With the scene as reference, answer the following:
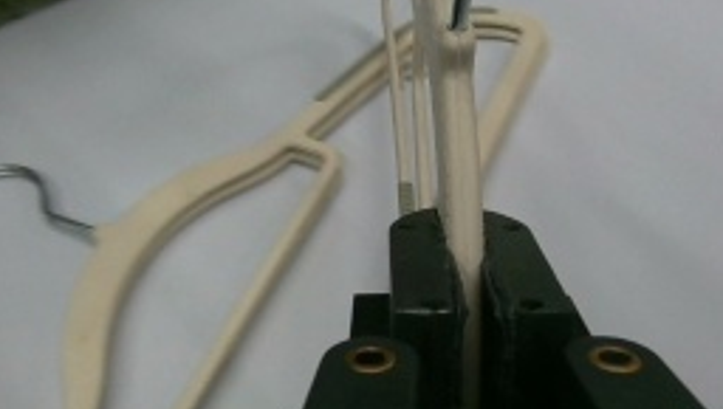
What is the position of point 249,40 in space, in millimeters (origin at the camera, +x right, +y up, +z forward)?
(-59, 88, 337)

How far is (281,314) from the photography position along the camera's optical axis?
0.232m

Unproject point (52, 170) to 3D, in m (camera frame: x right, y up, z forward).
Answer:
(-0.138, 0.015, 0.283)

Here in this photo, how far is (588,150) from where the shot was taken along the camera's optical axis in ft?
0.916

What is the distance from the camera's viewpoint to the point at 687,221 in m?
0.252

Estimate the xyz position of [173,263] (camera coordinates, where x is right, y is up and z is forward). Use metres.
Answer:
(-0.074, -0.024, 0.248)

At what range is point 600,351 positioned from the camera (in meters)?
0.070

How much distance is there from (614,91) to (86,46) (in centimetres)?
27.8

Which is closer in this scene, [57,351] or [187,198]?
[57,351]

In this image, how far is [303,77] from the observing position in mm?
317

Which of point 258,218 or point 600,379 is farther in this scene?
point 258,218

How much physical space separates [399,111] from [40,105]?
0.576ft

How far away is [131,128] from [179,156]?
1.25 inches

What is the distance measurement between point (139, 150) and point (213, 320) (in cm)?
10.0

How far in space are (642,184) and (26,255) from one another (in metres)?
0.261

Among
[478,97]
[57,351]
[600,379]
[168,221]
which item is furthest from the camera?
[478,97]

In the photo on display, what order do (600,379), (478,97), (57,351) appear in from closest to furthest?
1. (600,379)
2. (57,351)
3. (478,97)

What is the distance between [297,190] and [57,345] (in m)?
0.109

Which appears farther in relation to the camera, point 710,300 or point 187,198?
point 187,198

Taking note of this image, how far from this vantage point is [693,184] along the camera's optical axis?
0.867ft

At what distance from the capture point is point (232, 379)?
8.52 inches

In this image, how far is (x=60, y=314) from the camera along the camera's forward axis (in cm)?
23.7

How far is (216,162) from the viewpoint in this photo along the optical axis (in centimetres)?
27.4
